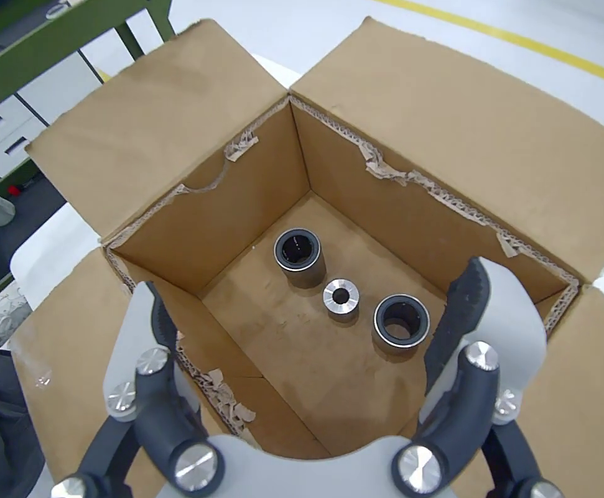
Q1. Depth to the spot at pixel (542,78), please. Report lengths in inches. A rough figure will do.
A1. about 51in

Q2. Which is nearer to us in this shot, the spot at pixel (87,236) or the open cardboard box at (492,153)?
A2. the open cardboard box at (492,153)

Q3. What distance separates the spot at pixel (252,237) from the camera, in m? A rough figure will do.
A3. about 0.40m

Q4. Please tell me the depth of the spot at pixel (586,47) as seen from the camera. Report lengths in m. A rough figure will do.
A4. about 1.36m

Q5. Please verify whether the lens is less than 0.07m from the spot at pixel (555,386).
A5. no

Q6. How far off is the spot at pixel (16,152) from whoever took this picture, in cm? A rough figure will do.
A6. about 135cm

